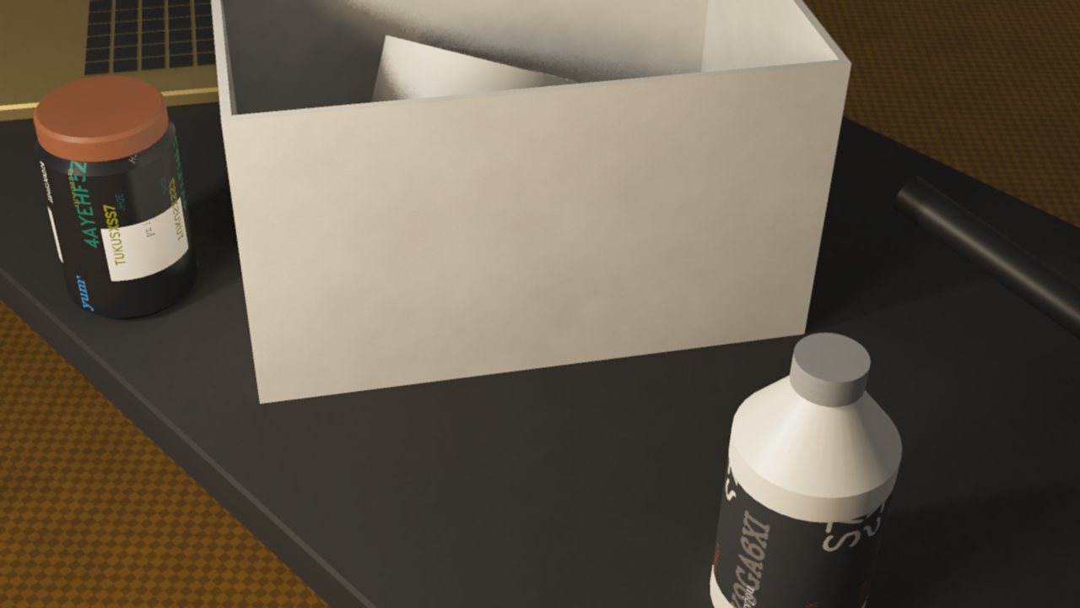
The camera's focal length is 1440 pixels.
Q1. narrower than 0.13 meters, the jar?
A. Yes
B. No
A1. A.

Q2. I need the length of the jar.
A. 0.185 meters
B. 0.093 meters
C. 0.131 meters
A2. C.

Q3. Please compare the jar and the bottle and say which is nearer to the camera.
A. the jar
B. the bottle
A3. B.

